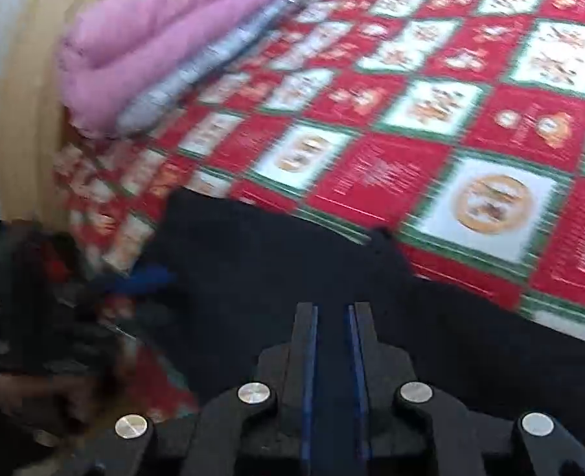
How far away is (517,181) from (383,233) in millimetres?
104

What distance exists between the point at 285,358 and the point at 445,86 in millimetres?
336

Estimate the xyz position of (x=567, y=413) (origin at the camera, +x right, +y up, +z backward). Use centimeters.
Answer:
(12.3, -8.4, -13.8)

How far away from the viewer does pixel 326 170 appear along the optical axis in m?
0.346

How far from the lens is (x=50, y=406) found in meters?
0.285

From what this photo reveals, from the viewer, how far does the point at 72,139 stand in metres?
0.923

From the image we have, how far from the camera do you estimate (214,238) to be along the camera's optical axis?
0.339 meters

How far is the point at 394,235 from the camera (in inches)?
10.49

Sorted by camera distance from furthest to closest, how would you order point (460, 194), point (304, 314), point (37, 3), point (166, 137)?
point (37, 3)
point (166, 137)
point (460, 194)
point (304, 314)

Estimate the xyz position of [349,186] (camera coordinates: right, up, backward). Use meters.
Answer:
(0.046, 0.041, -0.318)

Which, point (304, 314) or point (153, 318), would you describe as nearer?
point (304, 314)

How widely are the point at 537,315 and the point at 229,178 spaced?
1.064 feet

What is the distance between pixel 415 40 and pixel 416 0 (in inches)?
6.12

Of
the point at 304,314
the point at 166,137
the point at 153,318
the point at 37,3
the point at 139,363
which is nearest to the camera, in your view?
the point at 304,314

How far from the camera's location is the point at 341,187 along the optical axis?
32.1cm

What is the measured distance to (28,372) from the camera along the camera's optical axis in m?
0.252

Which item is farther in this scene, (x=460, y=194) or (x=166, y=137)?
(x=166, y=137)

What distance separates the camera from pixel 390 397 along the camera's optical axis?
0.078 m

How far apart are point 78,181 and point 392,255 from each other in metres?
0.733

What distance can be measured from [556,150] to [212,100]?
50.5 cm

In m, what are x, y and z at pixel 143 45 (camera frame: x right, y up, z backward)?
(-0.271, 0.333, -0.611)

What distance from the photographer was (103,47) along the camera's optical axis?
1.871 feet
